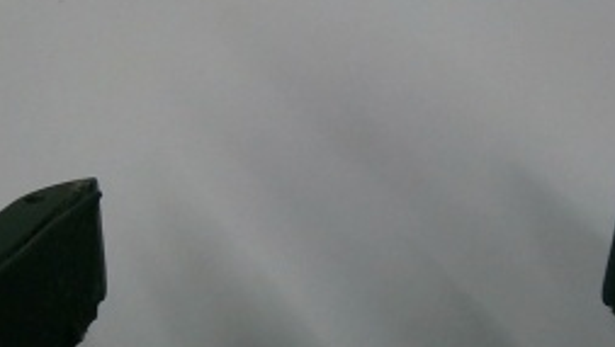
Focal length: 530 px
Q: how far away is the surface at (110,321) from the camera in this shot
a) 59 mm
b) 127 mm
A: b
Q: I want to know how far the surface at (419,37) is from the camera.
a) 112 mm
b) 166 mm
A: b
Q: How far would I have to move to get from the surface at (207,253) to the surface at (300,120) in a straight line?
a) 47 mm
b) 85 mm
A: a
